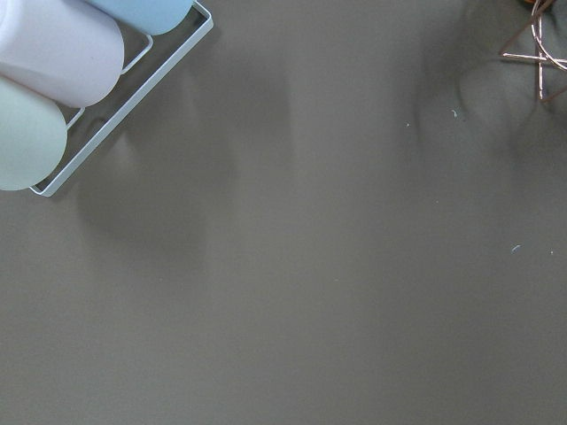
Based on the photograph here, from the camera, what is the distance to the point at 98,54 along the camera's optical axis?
0.914ft

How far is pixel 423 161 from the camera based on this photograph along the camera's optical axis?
385 millimetres

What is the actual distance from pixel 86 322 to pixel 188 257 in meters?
0.105

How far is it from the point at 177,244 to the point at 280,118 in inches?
5.94

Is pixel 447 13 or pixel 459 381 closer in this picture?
pixel 459 381

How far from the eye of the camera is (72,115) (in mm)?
380

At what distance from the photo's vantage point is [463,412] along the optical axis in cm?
35.8

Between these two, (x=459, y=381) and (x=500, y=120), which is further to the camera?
(x=500, y=120)

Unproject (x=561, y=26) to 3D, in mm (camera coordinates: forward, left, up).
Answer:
(404, -274, 187)

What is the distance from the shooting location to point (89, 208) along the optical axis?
375 millimetres

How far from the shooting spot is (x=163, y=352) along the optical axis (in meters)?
0.360

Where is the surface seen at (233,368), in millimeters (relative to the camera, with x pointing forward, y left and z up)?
(359, 44, -134)

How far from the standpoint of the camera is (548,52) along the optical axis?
40.1 centimetres

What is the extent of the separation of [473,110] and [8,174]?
0.388m

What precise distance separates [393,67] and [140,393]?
0.377 m

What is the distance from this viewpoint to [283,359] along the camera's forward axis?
361 millimetres

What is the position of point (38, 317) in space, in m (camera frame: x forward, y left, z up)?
(0.362, 0.216, -0.090)

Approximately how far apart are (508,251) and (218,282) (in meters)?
0.265

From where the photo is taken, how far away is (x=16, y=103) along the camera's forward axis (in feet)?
0.842

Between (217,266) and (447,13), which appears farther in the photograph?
(447,13)

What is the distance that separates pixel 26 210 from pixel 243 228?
0.650 feet
